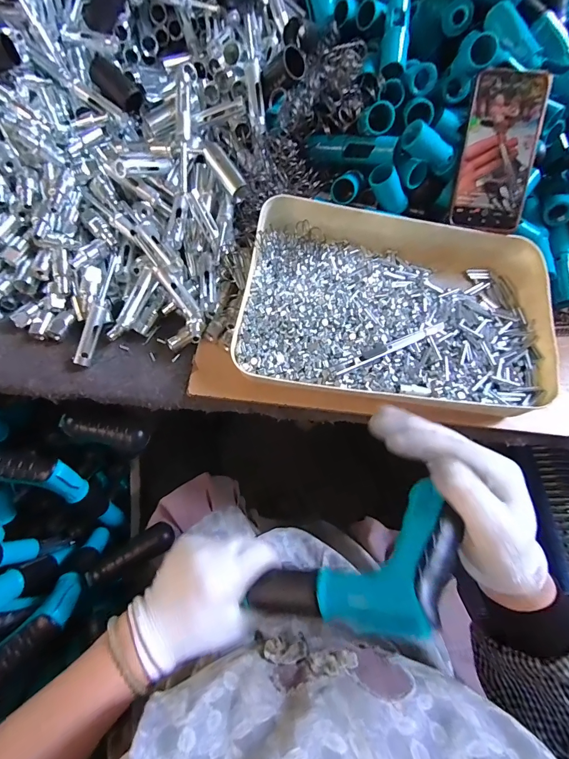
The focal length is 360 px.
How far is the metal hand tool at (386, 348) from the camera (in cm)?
37.2
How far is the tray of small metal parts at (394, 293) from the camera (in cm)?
41.2
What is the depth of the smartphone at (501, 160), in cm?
40.6
